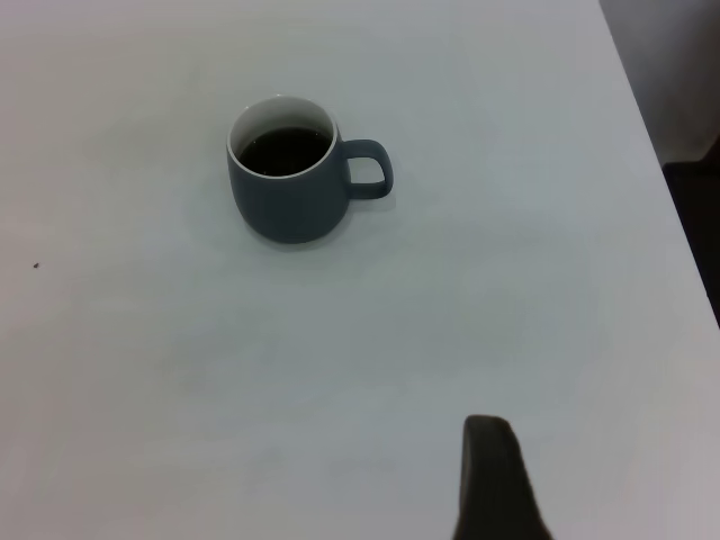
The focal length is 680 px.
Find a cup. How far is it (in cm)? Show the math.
Position in the image: (294, 208)
Opposite edges: (261, 102), (339, 222)
Apparent size = √((339 − 261)² + (222 − 102)²) = 143 px
Physical size ≈ 11.7 cm
Distance = focal length × physical size / apparent size = 680 × 11.7 / 143 = 55.6 cm
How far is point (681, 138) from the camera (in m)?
1.38
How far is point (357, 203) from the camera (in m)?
0.59
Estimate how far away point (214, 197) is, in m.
0.59
